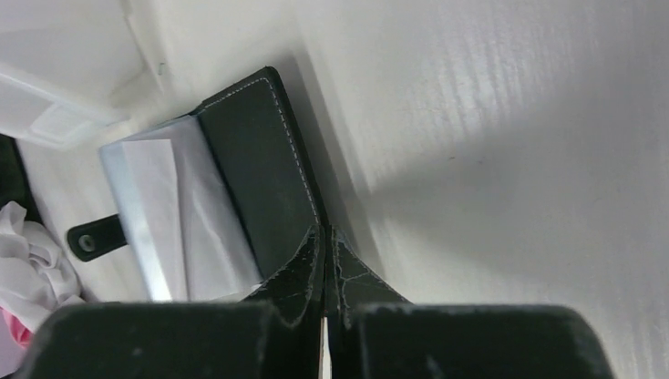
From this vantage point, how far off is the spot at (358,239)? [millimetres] 163 millimeters
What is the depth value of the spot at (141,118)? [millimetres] 244 millimeters
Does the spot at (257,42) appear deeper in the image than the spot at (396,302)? yes
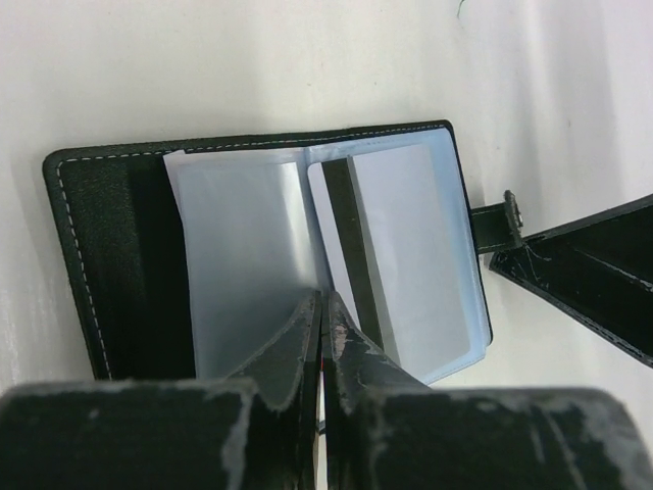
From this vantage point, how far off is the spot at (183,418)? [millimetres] 32 millimeters
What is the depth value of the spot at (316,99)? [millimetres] 162 millimeters
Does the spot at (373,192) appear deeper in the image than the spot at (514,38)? no
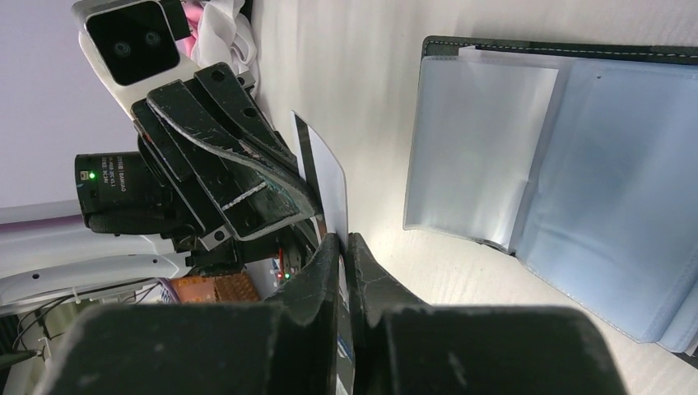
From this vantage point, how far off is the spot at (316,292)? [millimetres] 84 millimeters
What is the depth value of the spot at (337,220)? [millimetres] 141 millimeters
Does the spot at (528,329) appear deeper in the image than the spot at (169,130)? no
